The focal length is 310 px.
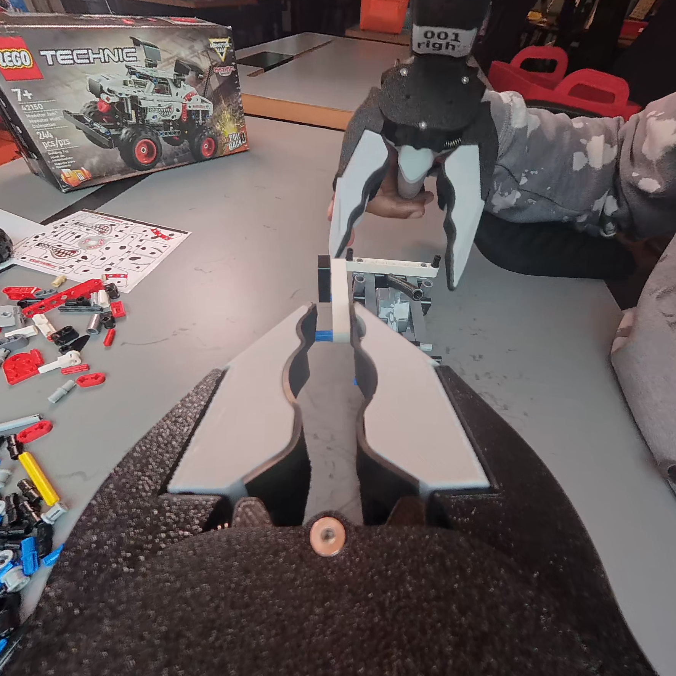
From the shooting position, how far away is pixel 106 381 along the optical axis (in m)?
0.21

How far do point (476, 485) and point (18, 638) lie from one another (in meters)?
0.20

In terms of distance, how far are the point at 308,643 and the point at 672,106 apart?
1.552 feet

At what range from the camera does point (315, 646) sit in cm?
4.0

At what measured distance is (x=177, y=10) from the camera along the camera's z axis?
88.62 inches

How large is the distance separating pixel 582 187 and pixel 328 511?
41.7cm

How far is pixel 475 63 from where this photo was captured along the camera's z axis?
124.0 cm

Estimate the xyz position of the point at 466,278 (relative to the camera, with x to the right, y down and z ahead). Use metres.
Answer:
(0.137, -0.062, 0.326)

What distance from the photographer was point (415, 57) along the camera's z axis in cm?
22.4

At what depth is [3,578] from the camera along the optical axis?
5.47 inches

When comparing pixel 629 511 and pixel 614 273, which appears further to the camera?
pixel 614 273

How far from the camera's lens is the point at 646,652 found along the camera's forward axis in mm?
142

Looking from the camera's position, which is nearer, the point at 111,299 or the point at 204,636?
the point at 204,636

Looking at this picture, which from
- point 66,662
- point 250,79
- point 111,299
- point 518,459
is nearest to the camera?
point 66,662

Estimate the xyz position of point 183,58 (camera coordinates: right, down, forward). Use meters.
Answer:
(-0.189, -0.341, 0.380)

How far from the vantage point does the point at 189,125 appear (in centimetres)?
42.3

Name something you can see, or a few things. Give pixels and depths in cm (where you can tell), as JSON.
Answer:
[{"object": "sticker sheet", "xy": [101, 247], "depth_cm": 31.1}, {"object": "white crossbeam", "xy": [391, 268], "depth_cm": 22.2}, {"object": "box", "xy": [106, 96], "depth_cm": 34.9}, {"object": "chassis", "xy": [395, 294], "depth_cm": 21.3}, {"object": "white beam", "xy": [339, 298], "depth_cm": 14.7}, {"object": "black block", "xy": [323, 278]}]

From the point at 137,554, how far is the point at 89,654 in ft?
0.04
